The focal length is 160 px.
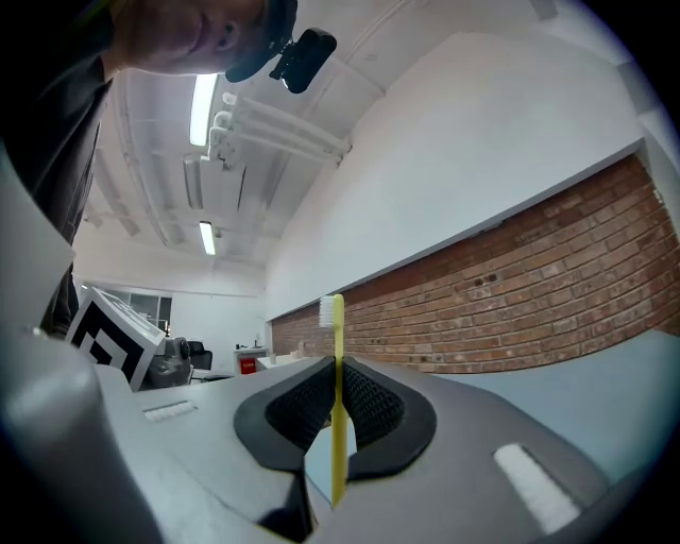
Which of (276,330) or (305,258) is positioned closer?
(305,258)

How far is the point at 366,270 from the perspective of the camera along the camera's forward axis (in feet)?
3.575

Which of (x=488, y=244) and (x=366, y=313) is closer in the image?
(x=488, y=244)

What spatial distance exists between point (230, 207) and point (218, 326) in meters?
2.978

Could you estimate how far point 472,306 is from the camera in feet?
2.084

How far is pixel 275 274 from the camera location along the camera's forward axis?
3.317 m

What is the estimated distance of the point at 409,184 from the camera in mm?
833

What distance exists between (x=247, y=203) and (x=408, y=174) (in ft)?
8.726

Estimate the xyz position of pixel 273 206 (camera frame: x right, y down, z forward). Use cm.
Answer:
(-111.8, -117.0, 250.2)

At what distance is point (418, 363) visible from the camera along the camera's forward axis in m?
0.821

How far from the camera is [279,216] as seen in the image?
2749 mm

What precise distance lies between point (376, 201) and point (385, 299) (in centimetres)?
68.9

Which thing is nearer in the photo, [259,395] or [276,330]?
[259,395]

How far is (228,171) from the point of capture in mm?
1379

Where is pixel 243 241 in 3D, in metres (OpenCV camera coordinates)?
(-2.238, -0.790, 3.410)

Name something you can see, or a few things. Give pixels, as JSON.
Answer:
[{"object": "yellow toothbrush", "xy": [338, 426]}]

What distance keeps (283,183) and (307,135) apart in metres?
0.938

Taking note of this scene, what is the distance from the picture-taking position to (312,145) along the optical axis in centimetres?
131.3
